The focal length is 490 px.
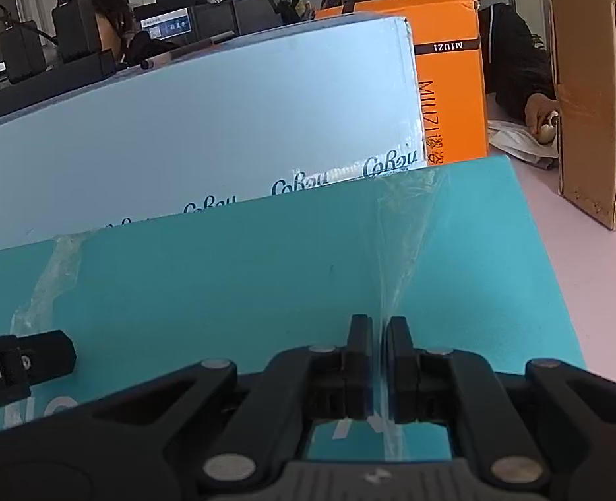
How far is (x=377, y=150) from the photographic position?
43.1 cm

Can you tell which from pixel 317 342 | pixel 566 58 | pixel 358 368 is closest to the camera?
pixel 358 368

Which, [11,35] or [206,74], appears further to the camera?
[11,35]

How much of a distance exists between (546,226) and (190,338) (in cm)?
49.8

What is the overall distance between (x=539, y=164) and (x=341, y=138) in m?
0.415

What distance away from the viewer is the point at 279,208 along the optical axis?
19.4 cm

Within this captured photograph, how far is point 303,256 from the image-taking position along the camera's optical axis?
0.179m

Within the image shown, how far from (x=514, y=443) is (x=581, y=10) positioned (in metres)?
0.520

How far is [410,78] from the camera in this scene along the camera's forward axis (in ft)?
1.323

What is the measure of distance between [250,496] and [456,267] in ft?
0.409

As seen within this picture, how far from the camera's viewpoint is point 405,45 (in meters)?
0.389

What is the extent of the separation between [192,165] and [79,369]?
11.06 inches

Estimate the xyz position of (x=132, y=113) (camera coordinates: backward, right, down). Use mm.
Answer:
(-395, -155, -114)

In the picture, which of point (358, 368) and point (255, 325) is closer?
point (358, 368)

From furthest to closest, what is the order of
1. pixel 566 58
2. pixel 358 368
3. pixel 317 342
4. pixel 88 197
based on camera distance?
pixel 566 58 > pixel 88 197 > pixel 317 342 > pixel 358 368

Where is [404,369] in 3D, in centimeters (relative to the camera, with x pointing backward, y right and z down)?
(-9.6, 1.9, 2.4)

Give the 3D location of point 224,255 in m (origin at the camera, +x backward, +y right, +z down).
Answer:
(-0.186, -0.032, 0.002)

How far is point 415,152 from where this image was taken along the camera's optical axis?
435 mm

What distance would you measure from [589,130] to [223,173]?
40.3 centimetres

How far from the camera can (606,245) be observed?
0.474m

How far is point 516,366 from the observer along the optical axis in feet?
0.445

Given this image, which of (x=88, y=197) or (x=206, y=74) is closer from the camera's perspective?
(x=206, y=74)

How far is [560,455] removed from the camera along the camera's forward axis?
0.211 ft
